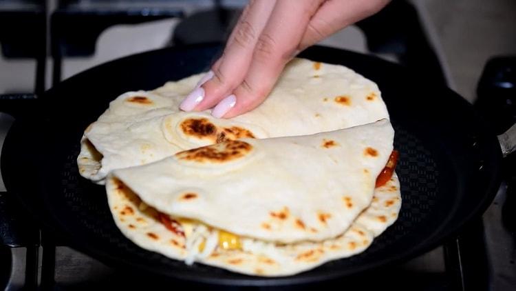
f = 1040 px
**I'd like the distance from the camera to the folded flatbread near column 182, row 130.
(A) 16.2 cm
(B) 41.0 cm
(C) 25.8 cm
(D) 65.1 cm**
(D) 65.1 cm

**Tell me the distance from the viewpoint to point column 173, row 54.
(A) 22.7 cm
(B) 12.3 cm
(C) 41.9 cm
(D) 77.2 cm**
(D) 77.2 cm

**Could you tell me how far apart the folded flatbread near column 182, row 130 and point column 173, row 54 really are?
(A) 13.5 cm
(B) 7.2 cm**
(A) 13.5 cm

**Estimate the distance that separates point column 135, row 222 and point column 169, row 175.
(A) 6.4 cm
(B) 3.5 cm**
(B) 3.5 cm

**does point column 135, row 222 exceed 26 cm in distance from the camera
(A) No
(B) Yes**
(B) Yes

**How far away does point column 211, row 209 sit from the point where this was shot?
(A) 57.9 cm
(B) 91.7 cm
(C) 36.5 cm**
(A) 57.9 cm

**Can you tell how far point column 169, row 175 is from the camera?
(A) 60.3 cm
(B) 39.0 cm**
(A) 60.3 cm

